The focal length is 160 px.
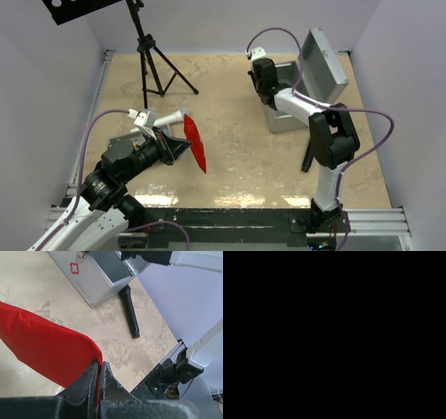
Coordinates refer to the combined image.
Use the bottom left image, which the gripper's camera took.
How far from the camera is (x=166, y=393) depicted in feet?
1.808

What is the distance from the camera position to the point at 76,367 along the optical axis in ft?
0.532

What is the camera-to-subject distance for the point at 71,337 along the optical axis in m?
0.145

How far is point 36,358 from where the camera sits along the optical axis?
0.608 feet

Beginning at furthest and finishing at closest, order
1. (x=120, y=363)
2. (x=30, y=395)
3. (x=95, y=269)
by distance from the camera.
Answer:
1. (x=120, y=363)
2. (x=95, y=269)
3. (x=30, y=395)

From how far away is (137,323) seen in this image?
0.599 meters

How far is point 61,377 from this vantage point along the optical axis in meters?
0.186

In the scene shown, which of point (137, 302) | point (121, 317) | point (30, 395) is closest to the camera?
point (30, 395)

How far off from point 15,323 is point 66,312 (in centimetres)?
29.5

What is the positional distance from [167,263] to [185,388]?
516 mm

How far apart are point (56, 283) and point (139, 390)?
0.411 meters

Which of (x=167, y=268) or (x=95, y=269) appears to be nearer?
(x=95, y=269)

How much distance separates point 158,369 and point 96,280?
377 mm

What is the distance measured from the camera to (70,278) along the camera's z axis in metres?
0.517

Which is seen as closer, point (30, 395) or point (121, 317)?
point (30, 395)

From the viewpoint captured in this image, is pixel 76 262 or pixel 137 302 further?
pixel 137 302

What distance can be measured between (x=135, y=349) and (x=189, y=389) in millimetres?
298

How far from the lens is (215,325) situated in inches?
16.12

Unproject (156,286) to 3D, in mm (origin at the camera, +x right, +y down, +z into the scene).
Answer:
(220, -239, 802)

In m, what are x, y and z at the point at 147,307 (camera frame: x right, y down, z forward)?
(0.165, -0.129, 0.753)

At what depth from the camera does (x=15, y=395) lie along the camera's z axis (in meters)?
0.302

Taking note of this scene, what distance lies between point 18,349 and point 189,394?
0.661 meters

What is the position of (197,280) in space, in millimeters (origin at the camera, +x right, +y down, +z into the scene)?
(365, -232, 687)
